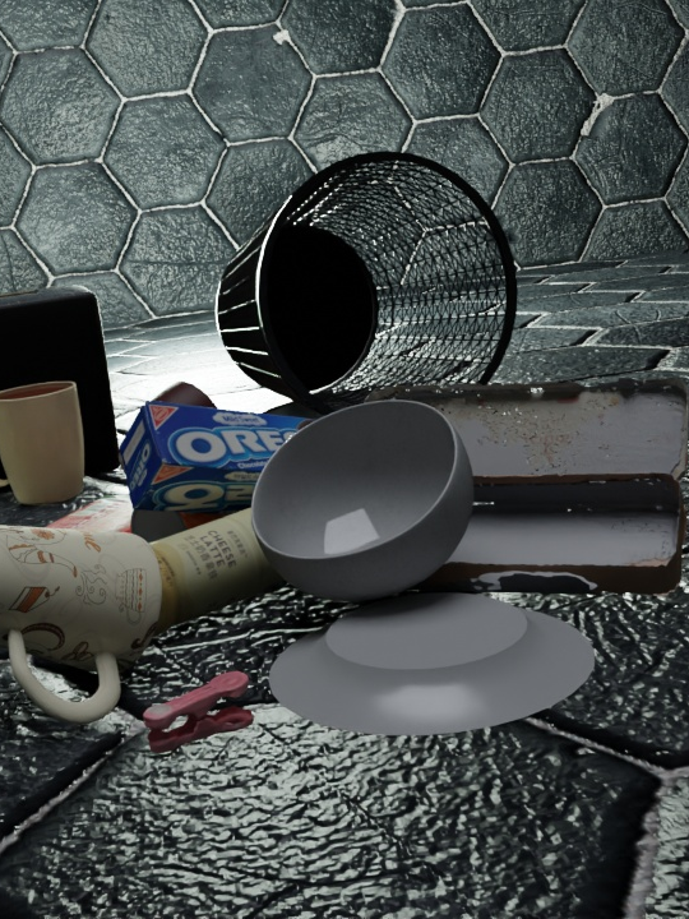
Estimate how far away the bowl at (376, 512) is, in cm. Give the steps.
Edge pixels: (252, 500), (474, 500)
Real size: about 13.3 cm
Size in the image = 474 - 252 = 222 px
Focal length: about 1170 px
Depth = focal length * real size / size in the image = 1170 * 13.3 / 222 = 70.1 cm
